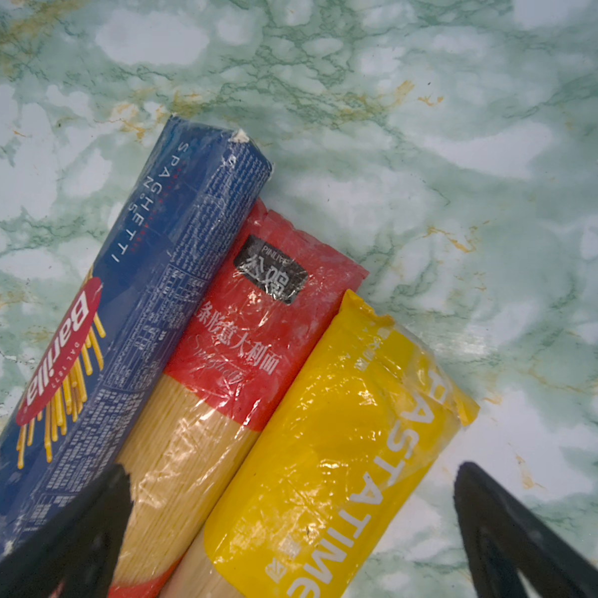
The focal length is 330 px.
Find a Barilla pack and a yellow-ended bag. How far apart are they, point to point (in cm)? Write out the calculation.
Barilla pack: at (206, 173), depth ~ 16.2 cm
Yellow-ended bag: at (372, 412), depth ~ 16.4 cm
Offset across the image ~ 13.6 cm
Depth offset = 16.4 - 16.2 = 0.2 cm
Distance = sqrt(offset across the image**2 + depth offset**2) = sqrt(13.6**2 + 0.2**2) = 13.6 cm
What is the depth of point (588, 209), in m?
0.18
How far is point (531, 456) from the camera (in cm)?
17.8
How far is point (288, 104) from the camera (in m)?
0.21
